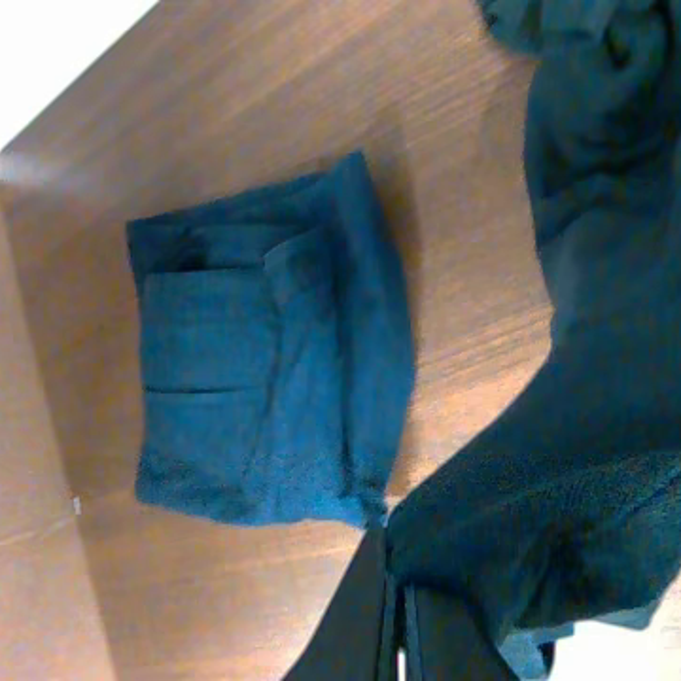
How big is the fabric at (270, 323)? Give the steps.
Real size ≈ 26.1 cm
Opposite edges: (266, 187), (278, 520)
Apparent size = √((278 - 266)² + (520 - 187)²) = 333 px
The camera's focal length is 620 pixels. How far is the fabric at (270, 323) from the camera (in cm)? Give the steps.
Depth = focal length · real size / apparent size = 620 · 26.1 / 333 = 48.6 cm
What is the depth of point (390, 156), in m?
0.450
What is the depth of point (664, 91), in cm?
34.1
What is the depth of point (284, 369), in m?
0.434
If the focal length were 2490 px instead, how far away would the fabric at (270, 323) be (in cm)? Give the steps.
Depth = focal length · real size / apparent size = 2490 · 26.1 / 333 = 195.2 cm
